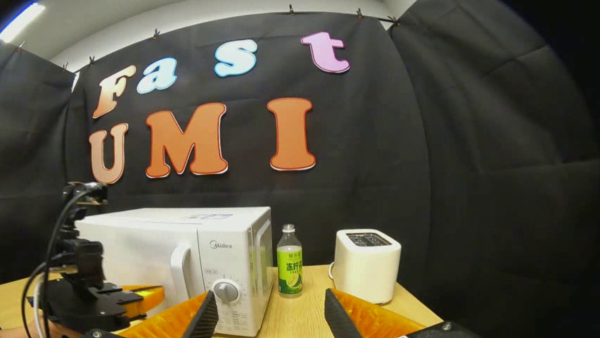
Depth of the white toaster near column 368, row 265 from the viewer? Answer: 39.6 cm
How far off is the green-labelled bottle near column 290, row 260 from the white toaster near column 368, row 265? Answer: 18.5 cm
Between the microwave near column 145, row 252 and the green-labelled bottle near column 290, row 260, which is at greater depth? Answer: the green-labelled bottle
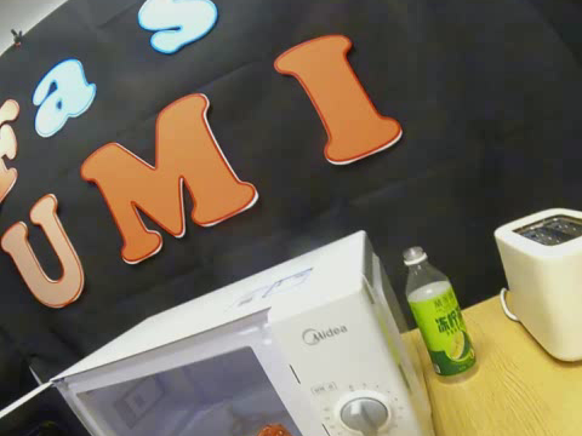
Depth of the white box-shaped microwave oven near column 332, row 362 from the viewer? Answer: 27.5 cm
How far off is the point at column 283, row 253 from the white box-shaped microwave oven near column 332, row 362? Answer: 48.4 cm
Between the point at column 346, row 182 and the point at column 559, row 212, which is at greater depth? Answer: the point at column 346, row 182
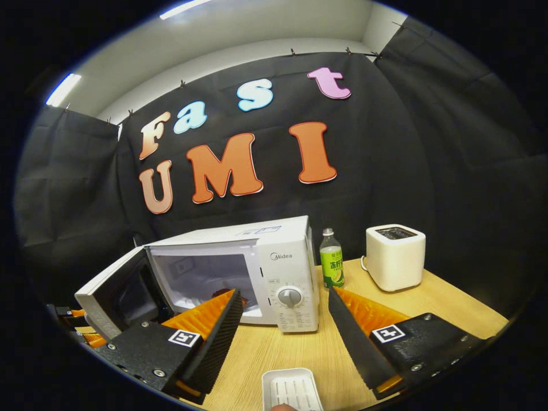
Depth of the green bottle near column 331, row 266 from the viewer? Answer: 45.3 cm
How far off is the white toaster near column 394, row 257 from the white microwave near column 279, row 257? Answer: 28.0 cm
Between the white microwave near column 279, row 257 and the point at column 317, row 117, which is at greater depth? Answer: the point at column 317, row 117
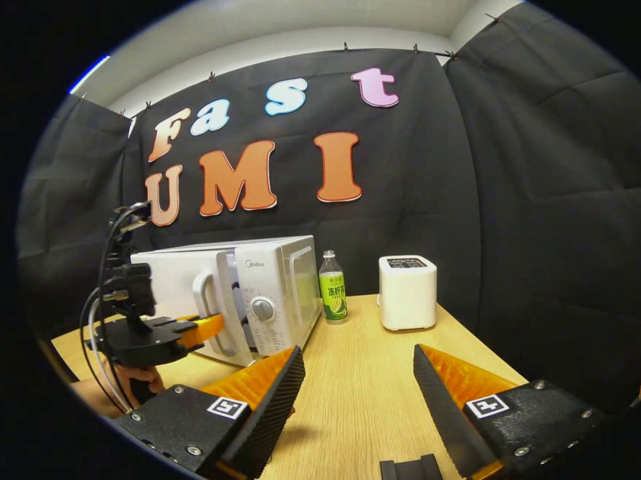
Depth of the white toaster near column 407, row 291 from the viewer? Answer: 43.9 cm
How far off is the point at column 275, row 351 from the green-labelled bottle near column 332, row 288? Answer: 23.4 cm
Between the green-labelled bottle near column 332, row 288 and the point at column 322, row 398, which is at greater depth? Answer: the green-labelled bottle near column 332, row 288
